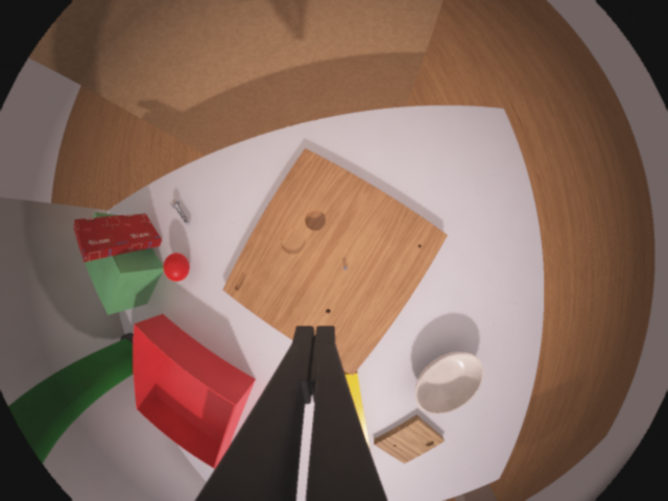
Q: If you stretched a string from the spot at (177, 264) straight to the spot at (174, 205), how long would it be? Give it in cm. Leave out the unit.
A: 10
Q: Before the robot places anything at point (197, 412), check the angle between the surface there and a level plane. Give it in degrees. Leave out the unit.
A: 0
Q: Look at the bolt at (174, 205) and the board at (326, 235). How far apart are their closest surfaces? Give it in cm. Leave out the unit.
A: 11
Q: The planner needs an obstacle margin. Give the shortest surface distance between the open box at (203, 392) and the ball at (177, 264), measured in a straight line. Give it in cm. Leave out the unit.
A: 9
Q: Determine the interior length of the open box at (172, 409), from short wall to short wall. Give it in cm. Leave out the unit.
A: 23
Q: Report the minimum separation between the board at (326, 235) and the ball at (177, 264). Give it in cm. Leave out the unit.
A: 6
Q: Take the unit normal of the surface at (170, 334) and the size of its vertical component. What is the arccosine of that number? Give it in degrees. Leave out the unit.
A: 90
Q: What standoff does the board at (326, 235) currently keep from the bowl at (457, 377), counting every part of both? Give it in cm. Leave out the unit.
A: 7
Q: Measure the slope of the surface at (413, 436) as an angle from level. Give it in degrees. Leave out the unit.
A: 0
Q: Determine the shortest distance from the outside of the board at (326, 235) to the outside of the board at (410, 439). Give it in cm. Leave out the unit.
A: 14
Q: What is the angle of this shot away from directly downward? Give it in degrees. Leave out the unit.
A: 5
